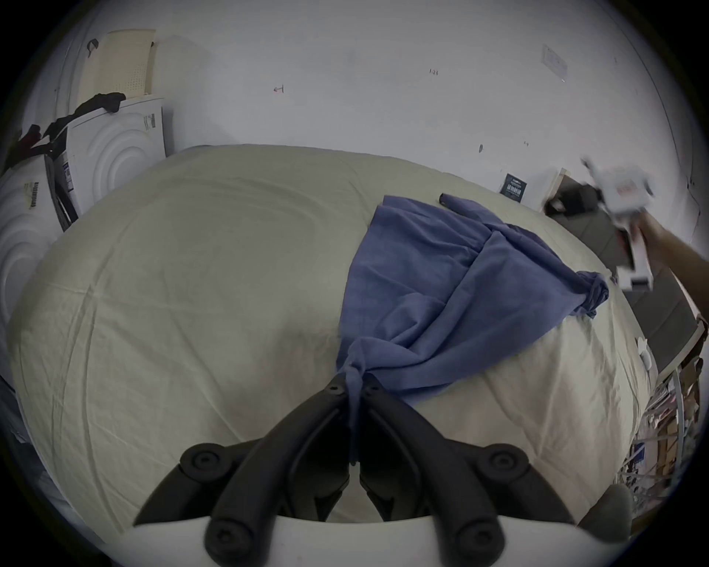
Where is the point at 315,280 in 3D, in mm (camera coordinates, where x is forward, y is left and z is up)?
(197, 37, 4)

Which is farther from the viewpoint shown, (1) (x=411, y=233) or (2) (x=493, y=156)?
(2) (x=493, y=156)

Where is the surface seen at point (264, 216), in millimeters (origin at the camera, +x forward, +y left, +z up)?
(262, 124, 93)

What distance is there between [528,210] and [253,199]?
1.142 metres

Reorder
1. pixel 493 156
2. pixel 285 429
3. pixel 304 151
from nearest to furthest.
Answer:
1. pixel 285 429
2. pixel 304 151
3. pixel 493 156

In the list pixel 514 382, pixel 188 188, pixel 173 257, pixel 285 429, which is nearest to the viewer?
pixel 285 429

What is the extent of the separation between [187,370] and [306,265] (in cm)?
14.5

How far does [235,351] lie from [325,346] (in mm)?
68

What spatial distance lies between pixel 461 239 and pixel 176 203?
47.2cm

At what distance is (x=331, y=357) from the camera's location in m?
0.146

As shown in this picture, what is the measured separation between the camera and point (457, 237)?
0.273m

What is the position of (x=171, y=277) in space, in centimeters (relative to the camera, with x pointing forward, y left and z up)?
(16.4, 19.0, 0.8)

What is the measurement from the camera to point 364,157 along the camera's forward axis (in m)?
0.672

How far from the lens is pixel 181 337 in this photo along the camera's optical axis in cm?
12.8

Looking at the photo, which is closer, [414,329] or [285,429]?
[285,429]

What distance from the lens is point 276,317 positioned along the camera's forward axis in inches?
6.35

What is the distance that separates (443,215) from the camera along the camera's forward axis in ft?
1.020

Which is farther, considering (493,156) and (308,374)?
(493,156)

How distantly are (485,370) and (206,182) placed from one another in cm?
54.8

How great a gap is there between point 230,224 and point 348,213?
16.7 centimetres

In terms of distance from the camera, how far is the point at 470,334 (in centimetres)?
17.2

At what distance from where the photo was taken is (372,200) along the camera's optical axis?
0.353 meters

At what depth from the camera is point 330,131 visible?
758 millimetres
